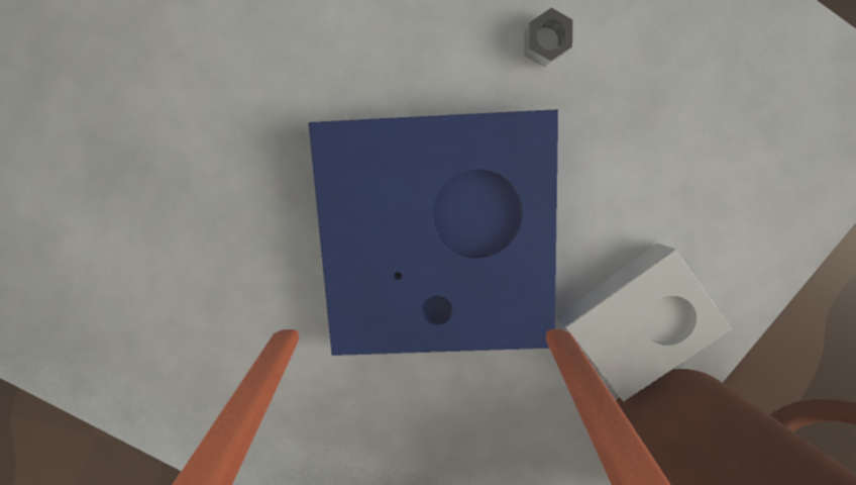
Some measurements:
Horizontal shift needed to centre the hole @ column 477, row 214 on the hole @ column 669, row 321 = 11.0 cm
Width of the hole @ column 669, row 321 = 2.6 cm
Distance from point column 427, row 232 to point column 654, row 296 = 11.5 cm
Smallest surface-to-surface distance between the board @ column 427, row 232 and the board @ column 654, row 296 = 0.6 cm
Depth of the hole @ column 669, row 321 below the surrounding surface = 0.4 cm
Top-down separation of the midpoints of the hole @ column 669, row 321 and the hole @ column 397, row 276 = 13.6 cm
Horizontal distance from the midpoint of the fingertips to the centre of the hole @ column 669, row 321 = 12.2 cm
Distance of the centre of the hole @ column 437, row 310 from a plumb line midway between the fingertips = 2.2 cm
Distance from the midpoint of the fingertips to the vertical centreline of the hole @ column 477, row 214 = 3.4 cm
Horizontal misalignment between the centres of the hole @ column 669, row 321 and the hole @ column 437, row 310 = 11.5 cm
